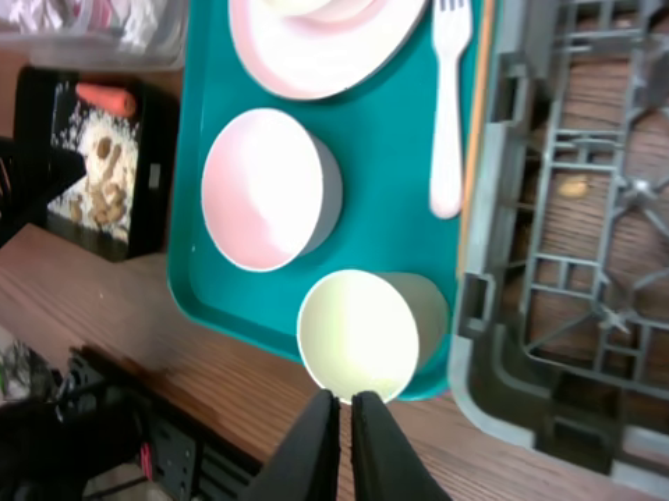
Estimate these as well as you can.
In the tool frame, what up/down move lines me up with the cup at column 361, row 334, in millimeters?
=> down 82 mm
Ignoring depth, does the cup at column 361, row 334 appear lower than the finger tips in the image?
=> no
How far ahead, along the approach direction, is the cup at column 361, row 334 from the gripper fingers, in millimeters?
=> 145 mm
